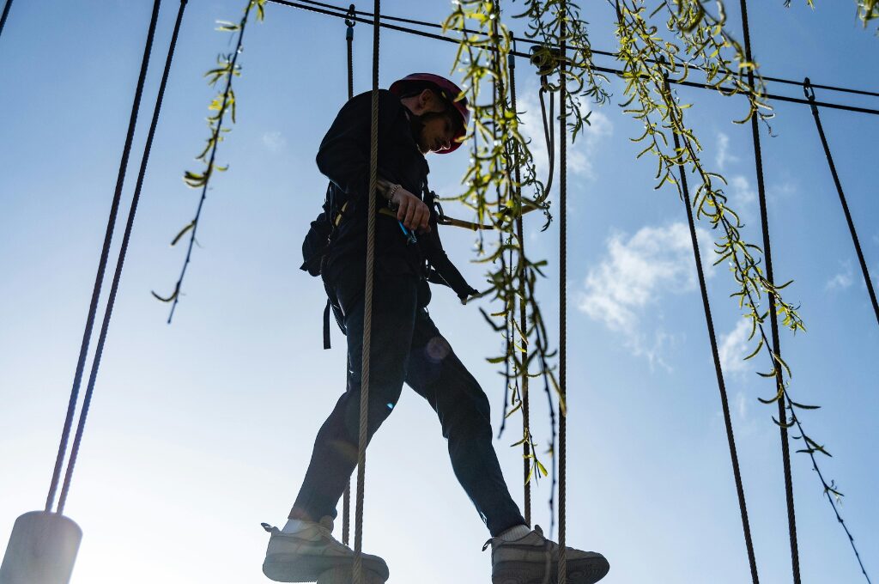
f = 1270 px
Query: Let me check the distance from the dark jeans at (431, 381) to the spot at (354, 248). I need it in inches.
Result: 21.8 in.
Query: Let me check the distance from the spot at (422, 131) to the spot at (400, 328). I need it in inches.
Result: 35.4 in.
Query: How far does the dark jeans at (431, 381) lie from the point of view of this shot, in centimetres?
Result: 448.0 cm.
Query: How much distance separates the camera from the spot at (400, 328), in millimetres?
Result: 4227 mm.
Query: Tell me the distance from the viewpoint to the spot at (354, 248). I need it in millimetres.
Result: 4332 mm.
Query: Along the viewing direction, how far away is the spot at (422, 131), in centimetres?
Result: 476.2 cm.
